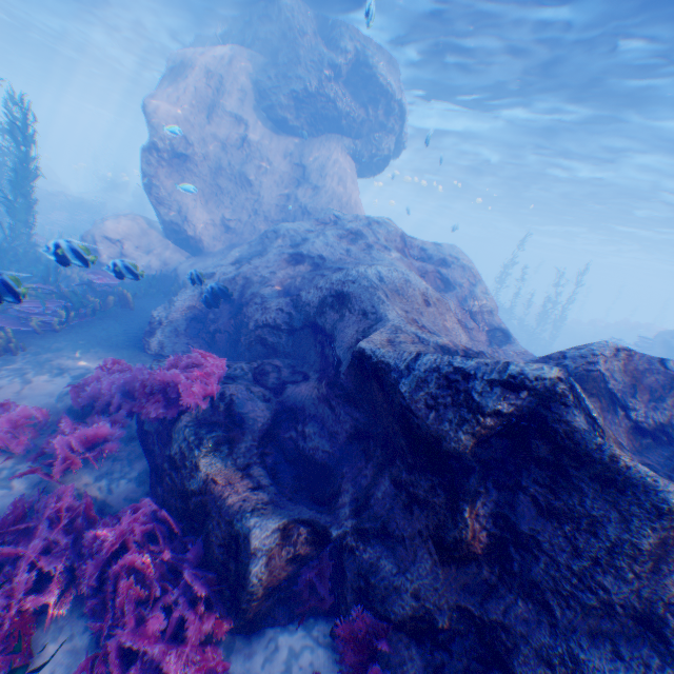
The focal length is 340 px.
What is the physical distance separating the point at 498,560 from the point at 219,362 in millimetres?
4586

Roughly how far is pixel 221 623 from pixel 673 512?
14.9 ft

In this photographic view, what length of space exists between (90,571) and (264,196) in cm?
1326

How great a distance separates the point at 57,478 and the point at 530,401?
236 inches

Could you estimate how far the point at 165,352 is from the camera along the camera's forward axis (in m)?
8.00

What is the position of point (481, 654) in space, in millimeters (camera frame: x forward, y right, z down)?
(3076, 1322, 2898)

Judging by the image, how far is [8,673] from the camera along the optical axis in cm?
312

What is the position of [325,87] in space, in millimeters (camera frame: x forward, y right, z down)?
(13445, -441, -9937)

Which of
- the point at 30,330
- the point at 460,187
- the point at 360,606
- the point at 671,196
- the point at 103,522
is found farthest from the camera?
the point at 460,187

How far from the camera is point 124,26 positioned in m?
19.7

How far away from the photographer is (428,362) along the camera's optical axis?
396 centimetres

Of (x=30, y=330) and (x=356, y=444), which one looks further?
(x=30, y=330)

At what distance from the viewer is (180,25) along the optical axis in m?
17.7

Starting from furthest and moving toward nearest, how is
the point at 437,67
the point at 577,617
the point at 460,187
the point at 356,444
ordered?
the point at 460,187 → the point at 437,67 → the point at 356,444 → the point at 577,617

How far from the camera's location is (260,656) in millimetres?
3674

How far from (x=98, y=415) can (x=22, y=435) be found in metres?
0.93

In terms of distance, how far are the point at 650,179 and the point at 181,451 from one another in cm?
2858

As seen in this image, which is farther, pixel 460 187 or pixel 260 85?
pixel 460 187

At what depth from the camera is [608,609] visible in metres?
2.83

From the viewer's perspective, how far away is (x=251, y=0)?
14.0 metres

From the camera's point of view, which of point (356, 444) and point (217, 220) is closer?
point (356, 444)

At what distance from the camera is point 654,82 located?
1216 centimetres

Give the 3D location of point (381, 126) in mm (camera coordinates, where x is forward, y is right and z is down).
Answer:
(15289, 2031, -9532)
